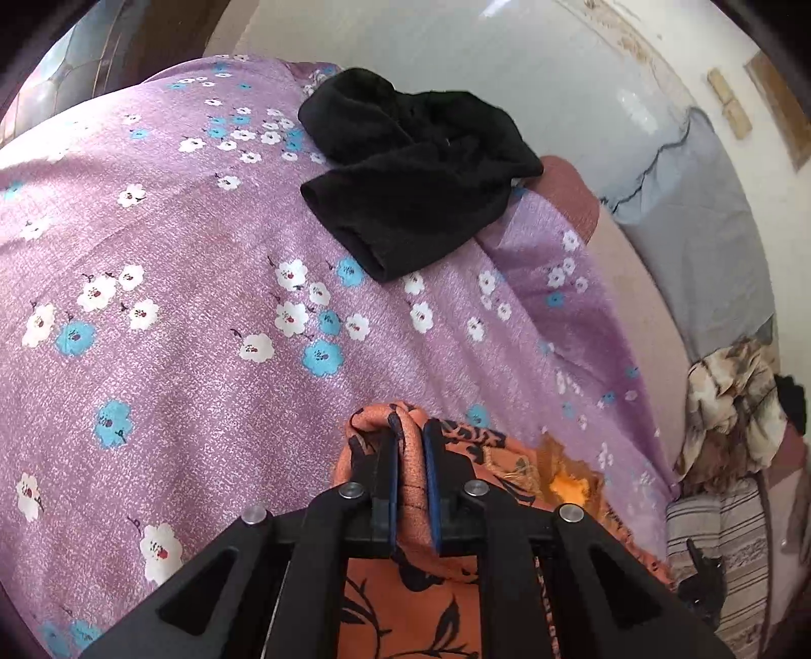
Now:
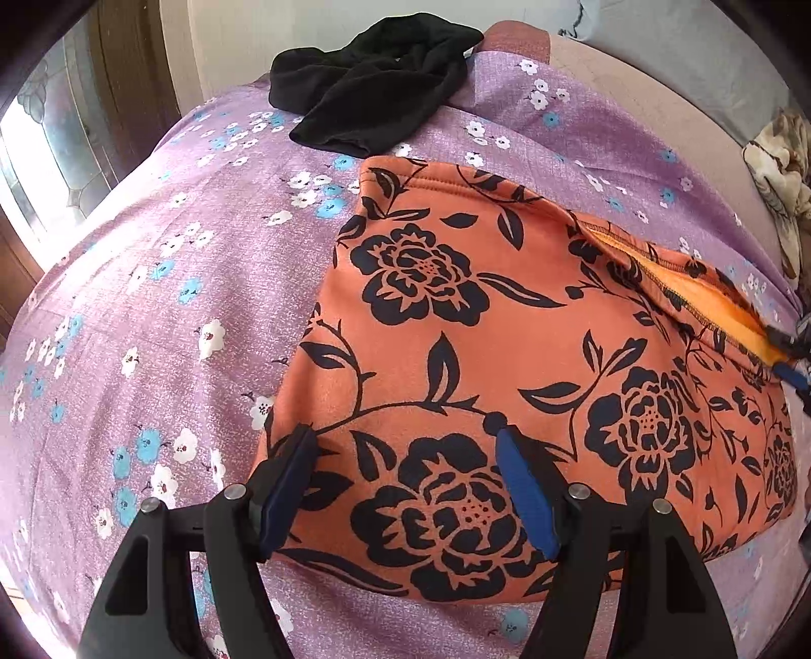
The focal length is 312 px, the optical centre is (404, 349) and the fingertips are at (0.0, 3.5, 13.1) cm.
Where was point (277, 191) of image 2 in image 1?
[260, 284]
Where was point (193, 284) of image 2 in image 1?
[119, 414]
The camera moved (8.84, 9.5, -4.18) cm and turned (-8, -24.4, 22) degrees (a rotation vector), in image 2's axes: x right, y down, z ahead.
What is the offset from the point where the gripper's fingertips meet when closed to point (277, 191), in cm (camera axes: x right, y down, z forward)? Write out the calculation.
In image 1: (260, 284)
Lens distortion: too large to triangulate
Estimated depth ≈ 23.5 cm
Right of the camera ≈ -11.3 cm
Down from the camera ≈ -14.0 cm
From the fingertips = (right, down, depth) − fingertips = (-11.3, -14.0, 23.5) − (0.0, 3.5, 13.1) = (-11.3, -17.5, 10.4) cm
Would the fingertips close on that exact spot? no
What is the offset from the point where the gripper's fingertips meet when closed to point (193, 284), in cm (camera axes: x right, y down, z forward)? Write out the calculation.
In image 1: (119, 414)
Lens distortion: large, but it has little effect on this depth
Corrected for the turn = (119, 414) rotated by (8, 24.4, -22) degrees = (330, 417)
Disparity in x = 330 − 193 = 137 px
Pixels from centre = 330 − 404 = -74 px
Depth = (focal length × move right − pixels from centre × move ahead) ÷ disparity = (312 × 8.84 − (-74) × (-4.18)) ÷ 137 = (2758.08 − 309.32) ÷ 137 = 2448.76 ÷ 137 = 17.9 cm
Right of the camera ≈ -14.8 cm
Down from the camera ≈ -4.6 cm
From the fingertips = (right, down, depth) − fingertips = (-14.8, -4.6, 17.9) − (0.0, 3.5, 13.1) = (-14.8, -8.1, 4.8) cm
Would the fingertips close on that exact spot? no
